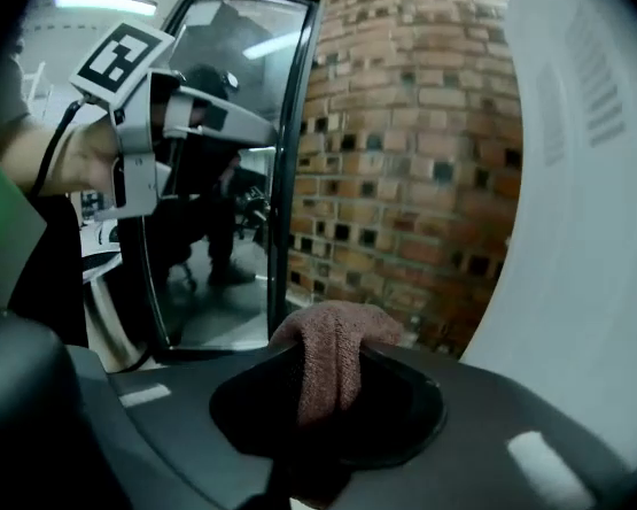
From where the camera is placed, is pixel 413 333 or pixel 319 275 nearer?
pixel 413 333

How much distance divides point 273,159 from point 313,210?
20.5cm

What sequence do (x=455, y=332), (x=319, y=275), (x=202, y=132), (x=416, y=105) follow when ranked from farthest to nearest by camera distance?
1. (x=319, y=275)
2. (x=455, y=332)
3. (x=416, y=105)
4. (x=202, y=132)

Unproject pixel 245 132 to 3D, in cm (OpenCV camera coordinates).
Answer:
(-6.8, -11.0, 13.2)

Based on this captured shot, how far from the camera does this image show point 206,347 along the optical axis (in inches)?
15.82

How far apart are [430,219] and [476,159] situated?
17.3 cm

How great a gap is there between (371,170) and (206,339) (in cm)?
61.7

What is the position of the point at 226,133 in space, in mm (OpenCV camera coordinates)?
(-80, -103, 122)

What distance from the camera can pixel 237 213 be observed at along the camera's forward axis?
0.341 metres

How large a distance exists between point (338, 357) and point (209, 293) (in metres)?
0.402

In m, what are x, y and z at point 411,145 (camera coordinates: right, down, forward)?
(0.210, -0.253, 0.326)

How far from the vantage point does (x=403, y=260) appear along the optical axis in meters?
0.391

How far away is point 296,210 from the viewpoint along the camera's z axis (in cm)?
54.4

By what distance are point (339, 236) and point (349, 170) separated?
0.179 metres

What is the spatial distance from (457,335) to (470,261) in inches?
7.71

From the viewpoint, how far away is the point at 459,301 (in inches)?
12.91

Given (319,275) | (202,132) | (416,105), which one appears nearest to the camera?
(202,132)

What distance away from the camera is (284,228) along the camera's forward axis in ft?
1.176

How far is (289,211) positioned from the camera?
355 mm

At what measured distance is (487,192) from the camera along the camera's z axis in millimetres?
258

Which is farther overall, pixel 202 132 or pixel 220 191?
pixel 220 191

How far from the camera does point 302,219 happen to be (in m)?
0.538

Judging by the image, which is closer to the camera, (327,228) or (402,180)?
(402,180)
